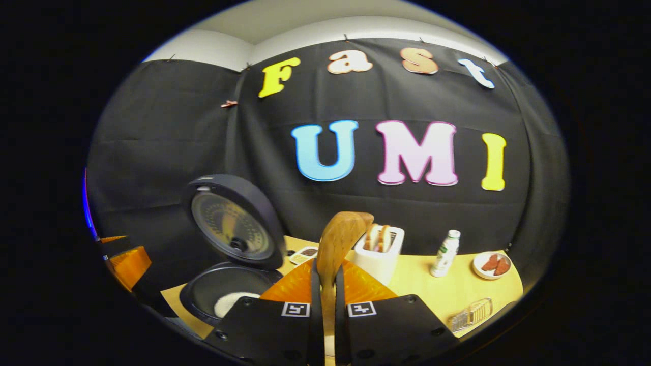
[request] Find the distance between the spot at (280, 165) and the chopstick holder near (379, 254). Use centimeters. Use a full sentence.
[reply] The vector from the spot at (280, 165) to the chopstick holder near (379, 254) has a length of 67.2 centimeters.
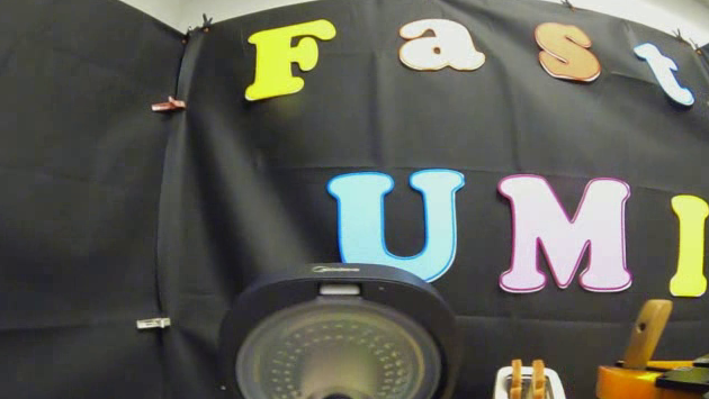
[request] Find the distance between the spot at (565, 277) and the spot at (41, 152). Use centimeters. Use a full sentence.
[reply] The vector from the spot at (565, 277) to the spot at (41, 152) has a length of 124.3 centimeters.
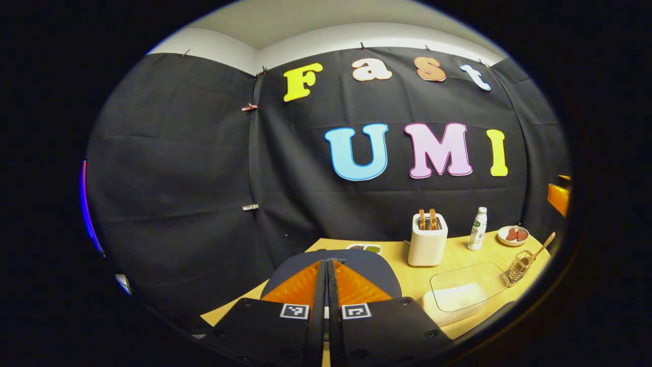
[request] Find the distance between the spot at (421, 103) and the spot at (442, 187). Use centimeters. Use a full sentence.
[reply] The vector from the spot at (421, 103) to the spot at (442, 187) has a length of 49.6 centimeters.
